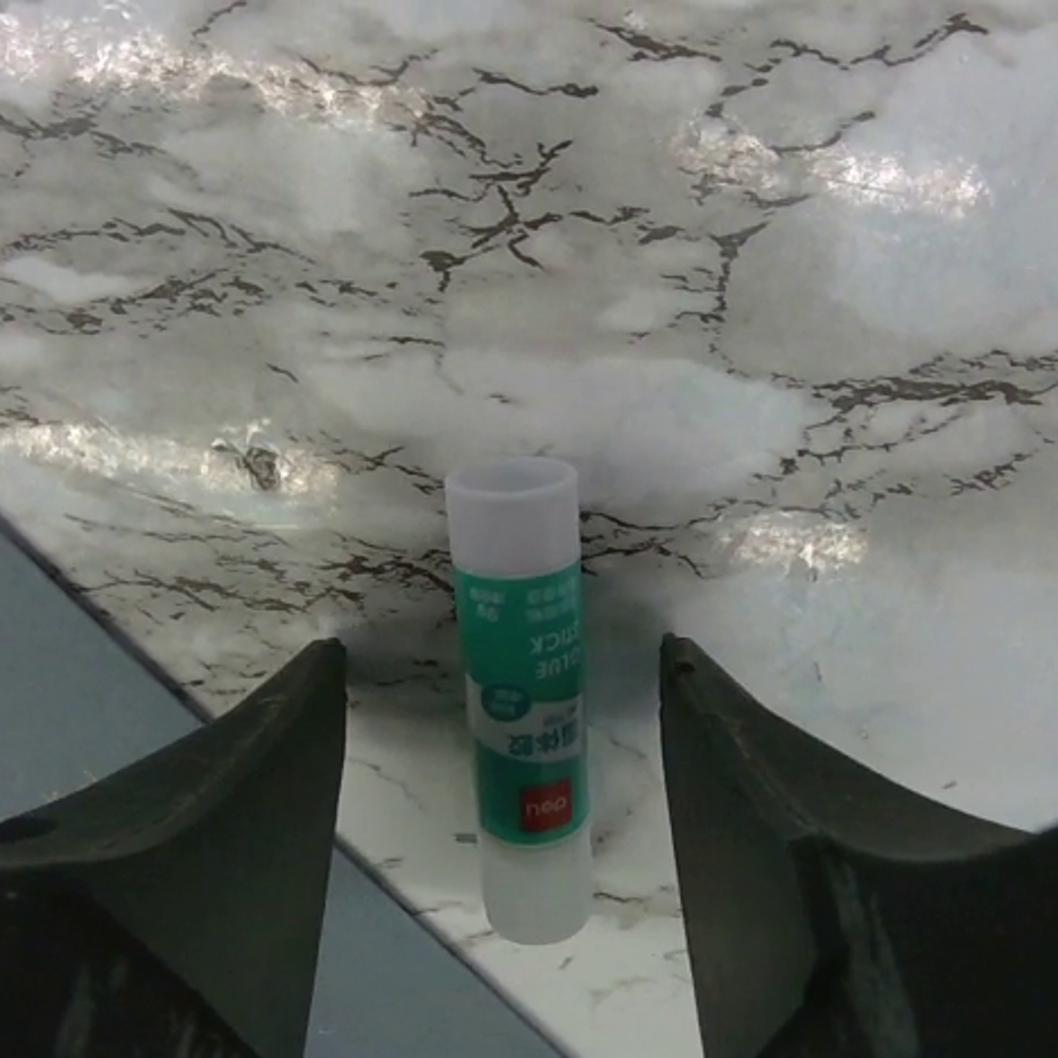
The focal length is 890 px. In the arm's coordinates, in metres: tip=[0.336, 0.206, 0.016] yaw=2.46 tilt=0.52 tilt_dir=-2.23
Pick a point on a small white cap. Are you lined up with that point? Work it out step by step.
Small white cap: pixel (539, 887)
Where the gripper would land: (505, 660)
Offset right in the image ≈ 0.006 m
Offset up in the image ≈ -0.038 m
Image right, in the arm's axes = (cos(yaw), sin(yaw)) = (cos(2.46), sin(2.46)) = (-0.777, 0.630)
Image up, in the arm's axes = (-sin(yaw), cos(yaw)) = (-0.630, -0.777)
Move = offset right × image right + offset up × image up = 0.006 × (-0.777, 0.630) + (-0.038) × (-0.630, -0.777) = (0.019, 0.033) m
Target = tip + move = (0.336, 0.206) + (0.019, 0.033) = (0.355, 0.239) m
Distance to move = √(0.019² + 0.033²) = 0.038 m
Lined up (within 0.02 m)? 0.038 ≥ 0.02, so no
